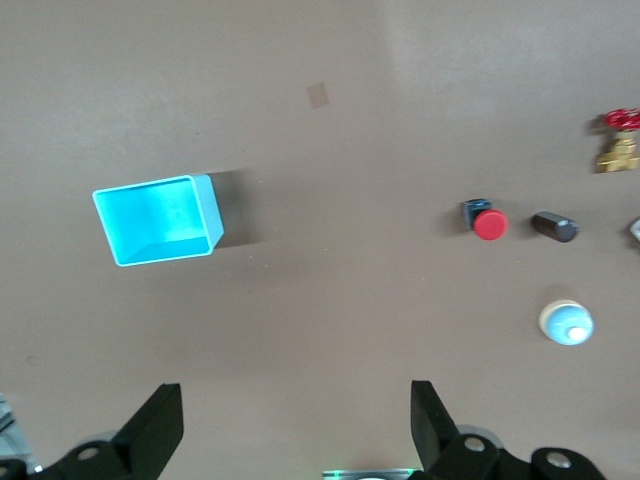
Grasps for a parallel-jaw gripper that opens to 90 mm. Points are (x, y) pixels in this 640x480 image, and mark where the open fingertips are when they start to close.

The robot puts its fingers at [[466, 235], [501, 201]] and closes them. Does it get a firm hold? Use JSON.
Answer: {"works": true}

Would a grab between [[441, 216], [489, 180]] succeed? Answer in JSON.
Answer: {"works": false, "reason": "misses"}

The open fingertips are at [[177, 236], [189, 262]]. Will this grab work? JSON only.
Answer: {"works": true}

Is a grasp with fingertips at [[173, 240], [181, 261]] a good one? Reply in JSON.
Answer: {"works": true}

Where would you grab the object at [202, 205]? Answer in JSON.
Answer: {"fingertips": [[167, 263], [174, 240]]}

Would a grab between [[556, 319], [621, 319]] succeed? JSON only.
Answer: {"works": false, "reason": "finger_hits_object"}

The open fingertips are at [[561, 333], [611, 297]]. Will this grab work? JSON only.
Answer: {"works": false, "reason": "finger_hits_object"}

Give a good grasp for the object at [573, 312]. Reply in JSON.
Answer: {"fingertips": [[540, 337], [588, 302]]}

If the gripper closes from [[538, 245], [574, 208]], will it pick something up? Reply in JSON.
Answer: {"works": true}

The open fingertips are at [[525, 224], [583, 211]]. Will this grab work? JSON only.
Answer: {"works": true}

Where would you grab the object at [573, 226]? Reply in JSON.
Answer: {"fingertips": [[541, 242], [567, 208]]}

